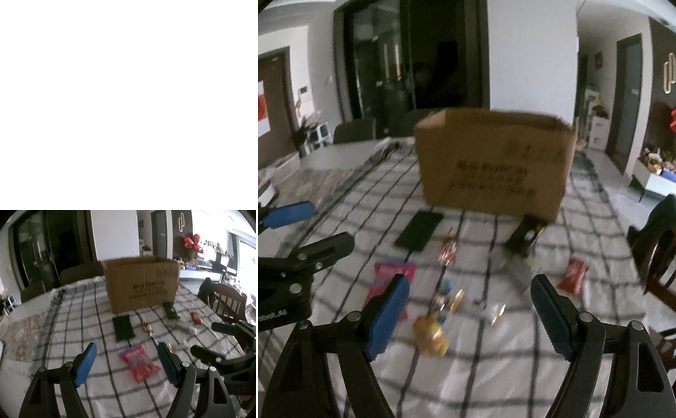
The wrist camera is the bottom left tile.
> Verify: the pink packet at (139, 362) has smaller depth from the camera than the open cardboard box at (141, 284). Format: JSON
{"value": true}
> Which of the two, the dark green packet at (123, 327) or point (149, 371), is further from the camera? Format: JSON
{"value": "dark green packet at (123, 327)"}
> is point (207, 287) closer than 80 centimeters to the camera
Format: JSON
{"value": true}
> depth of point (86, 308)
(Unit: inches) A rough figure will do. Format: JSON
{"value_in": 15}
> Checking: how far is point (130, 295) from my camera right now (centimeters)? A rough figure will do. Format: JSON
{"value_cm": 29}
